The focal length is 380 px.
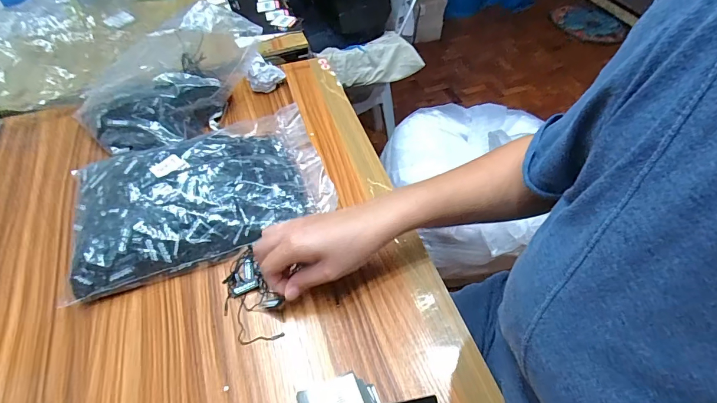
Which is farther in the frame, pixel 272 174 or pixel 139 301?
pixel 272 174

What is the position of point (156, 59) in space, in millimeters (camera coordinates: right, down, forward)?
(-286, -201, 537)

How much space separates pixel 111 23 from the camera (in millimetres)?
697

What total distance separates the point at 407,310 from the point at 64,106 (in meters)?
0.577

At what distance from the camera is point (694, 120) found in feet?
0.561

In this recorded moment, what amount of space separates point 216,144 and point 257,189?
0.076m

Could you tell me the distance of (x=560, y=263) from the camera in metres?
0.226

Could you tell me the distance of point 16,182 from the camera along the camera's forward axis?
0.472 metres

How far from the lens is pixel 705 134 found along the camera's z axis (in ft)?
0.550

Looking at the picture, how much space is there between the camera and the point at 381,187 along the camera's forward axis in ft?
1.551

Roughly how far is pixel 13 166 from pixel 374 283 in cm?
48.9

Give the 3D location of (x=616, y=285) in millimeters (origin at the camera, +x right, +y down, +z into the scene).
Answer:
(134, 44, 196)

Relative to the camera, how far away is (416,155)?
107.1 centimetres

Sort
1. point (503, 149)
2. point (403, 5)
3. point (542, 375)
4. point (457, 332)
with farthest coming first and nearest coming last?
point (403, 5)
point (503, 149)
point (457, 332)
point (542, 375)

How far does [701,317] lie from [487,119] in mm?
1020

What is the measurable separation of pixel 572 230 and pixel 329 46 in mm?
1013

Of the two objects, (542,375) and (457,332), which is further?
(457,332)

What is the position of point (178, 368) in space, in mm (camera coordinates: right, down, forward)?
(-163, 152, 343)

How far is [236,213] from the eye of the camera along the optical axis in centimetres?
41.0

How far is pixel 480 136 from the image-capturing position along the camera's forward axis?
43.15 inches

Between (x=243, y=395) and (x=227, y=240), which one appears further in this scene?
(x=227, y=240)

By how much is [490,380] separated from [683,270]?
211 mm

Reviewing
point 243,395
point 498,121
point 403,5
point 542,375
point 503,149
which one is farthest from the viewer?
point 403,5
